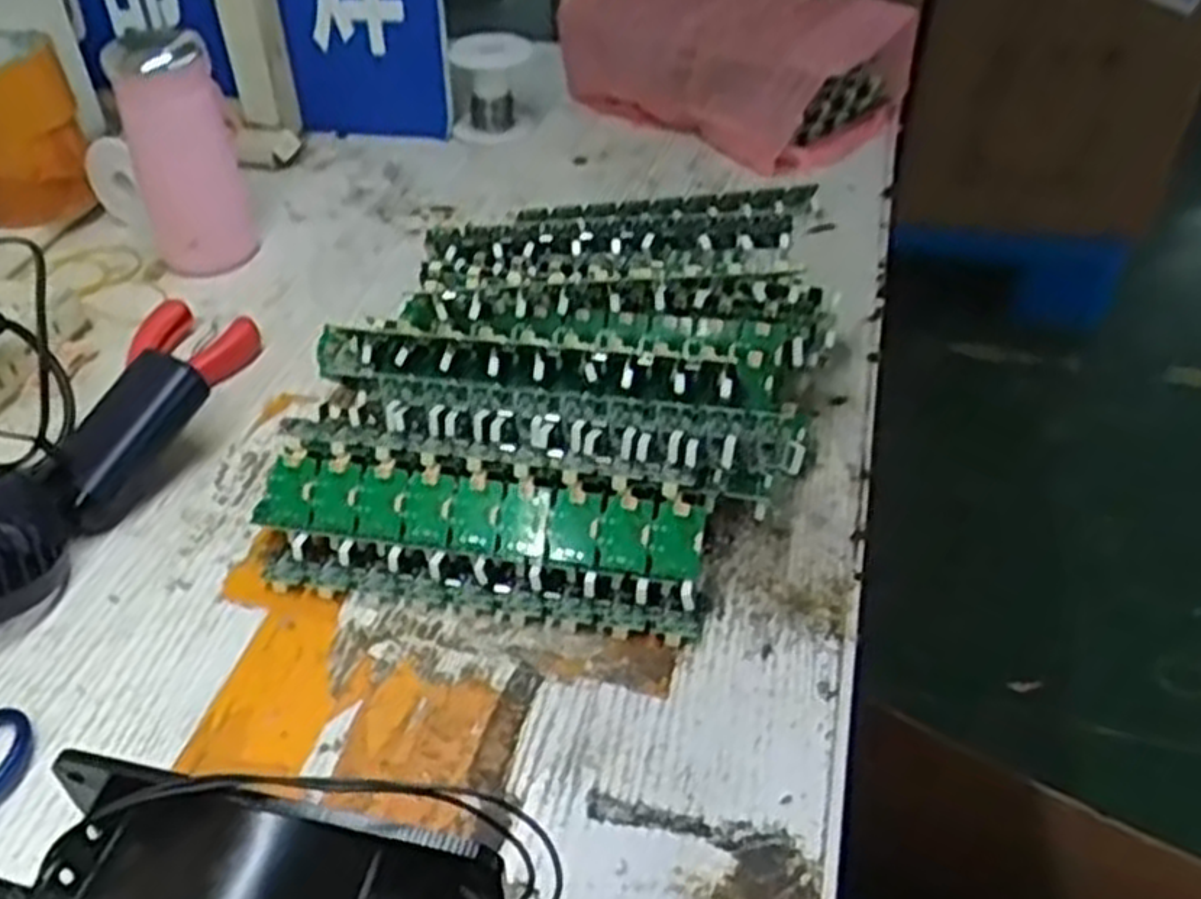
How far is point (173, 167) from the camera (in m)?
0.652
